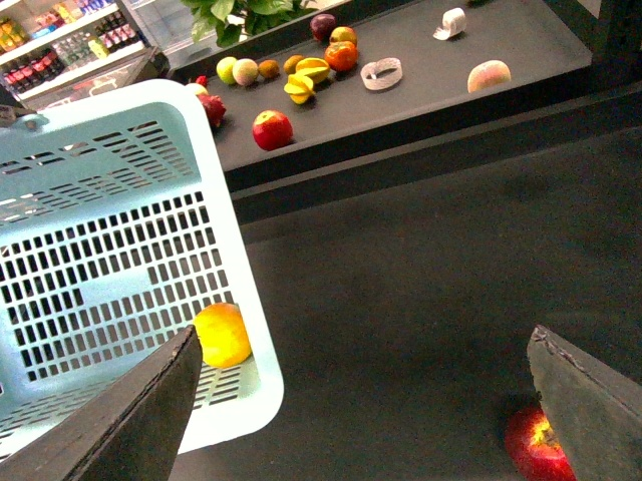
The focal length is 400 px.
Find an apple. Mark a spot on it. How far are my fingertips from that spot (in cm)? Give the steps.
Where the fingertips would meet: pixel (352, 334), depth ≈ 10.0 cm
Apple: pixel (271, 129), depth ≈ 93.4 cm
Forward = object depth - fingertip depth = 93.4 - 10.0 = 83.4 cm
Right of the fingertips ≈ -12.5 cm
Down from the fingertips ≈ -29.3 cm
Straight-line distance = sqrt(forward^2 + right^2 + down^2) = sqrt(83.4^2 + (-12.5)^2 + (-29.3)^2) = 89.3 cm
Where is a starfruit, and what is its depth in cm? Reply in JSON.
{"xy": [299, 88], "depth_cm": 104.6}
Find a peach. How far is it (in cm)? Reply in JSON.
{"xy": [488, 75], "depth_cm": 76.4}
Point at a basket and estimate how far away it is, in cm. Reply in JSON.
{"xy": [121, 251], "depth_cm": 50.1}
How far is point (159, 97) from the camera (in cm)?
31.3
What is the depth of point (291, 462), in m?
0.496
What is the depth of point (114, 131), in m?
0.336
